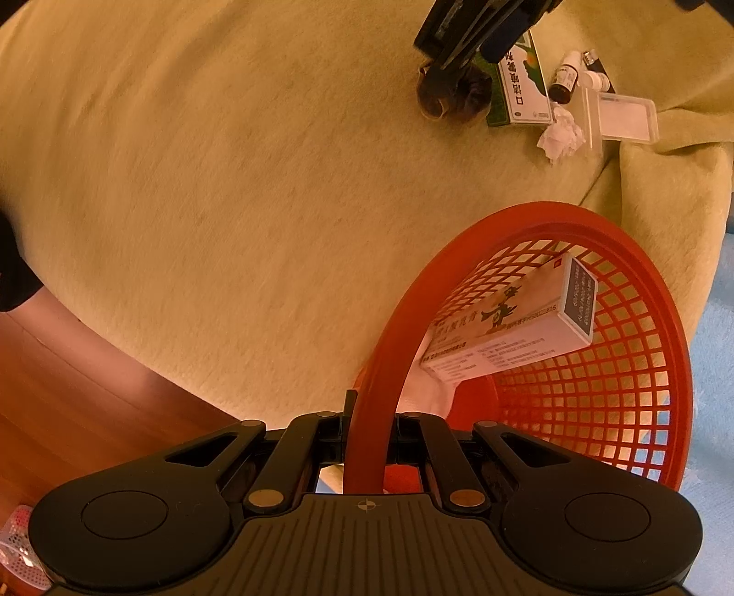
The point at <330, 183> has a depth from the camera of 267mm.
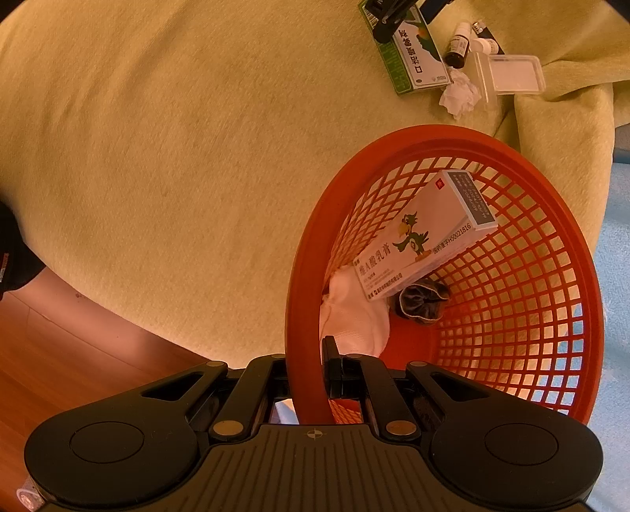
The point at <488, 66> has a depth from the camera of 297mm.
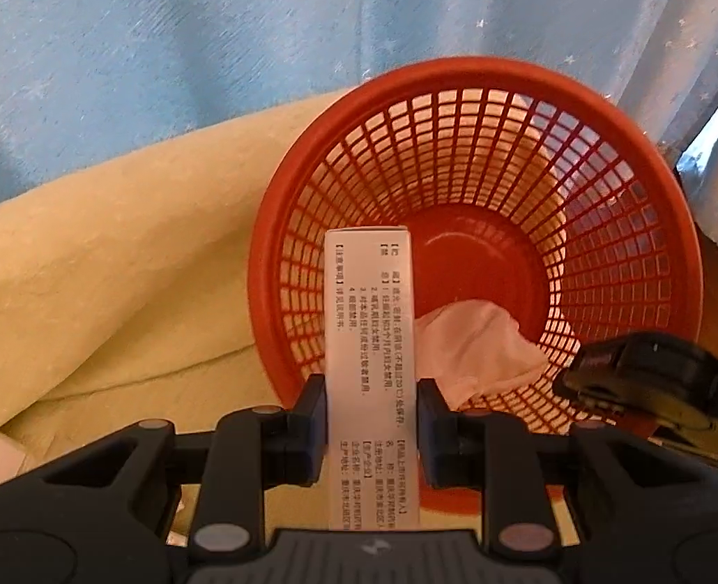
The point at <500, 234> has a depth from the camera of 337mm.
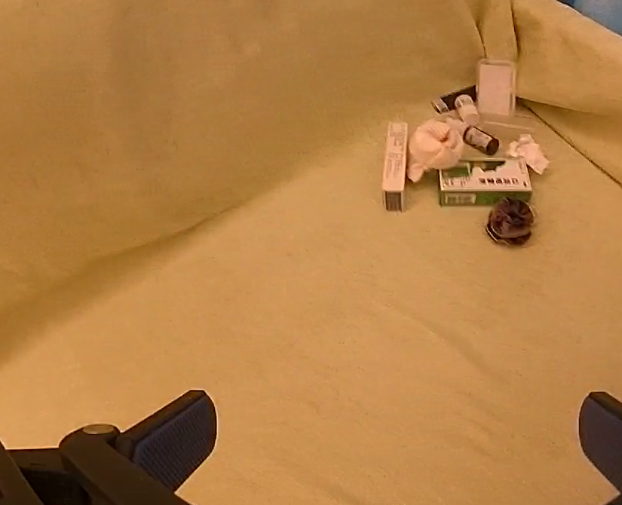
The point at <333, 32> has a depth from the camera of 602mm.
